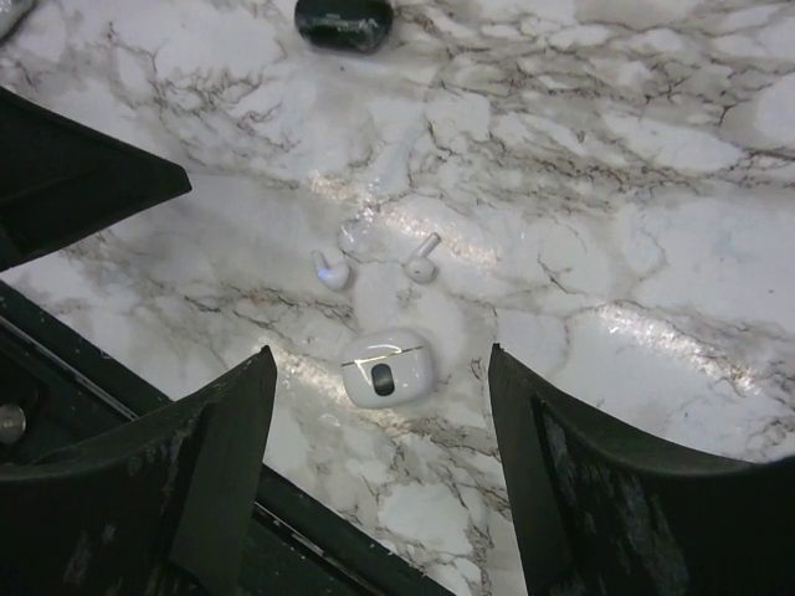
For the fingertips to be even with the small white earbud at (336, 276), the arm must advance 12.9 cm.
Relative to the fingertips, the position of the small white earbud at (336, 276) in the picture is higher.
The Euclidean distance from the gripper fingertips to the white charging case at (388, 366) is 13.3 cm.
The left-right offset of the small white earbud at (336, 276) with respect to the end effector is 3.4 cm to the left.
